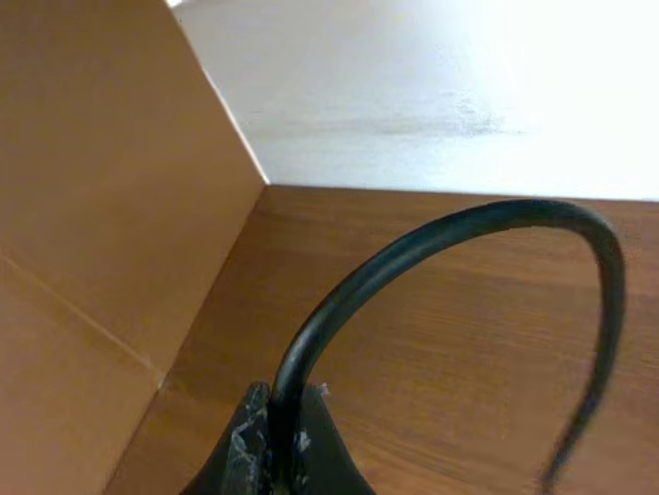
Operator: Need the farther of the brown cardboard wall near (2, 206) and the point at (522, 411) from the camera.
Robot: The point at (522, 411)
Operator: Tell me how far into the scene the point at (637, 54) sits, measured from the camera.
Robot: 49.8 centimetres
Operator: How far away does the point at (483, 428) sit from the point where this was shot?
Robot: 52.1 centimetres
Operator: Check which of the point at (94, 263) and the point at (343, 77) is farther from the camera.
Robot: The point at (343, 77)
Operator: What's the distance from my viewpoint to the point at (151, 109)?
Robot: 61.8 centimetres
Operator: What's the range from the camera to the point at (186, 424)?
Robot: 62.2 centimetres
Operator: What's the straight distance from the brown cardboard wall near (2, 206) over to the point at (483, 428)?
Robot: 58.7 centimetres
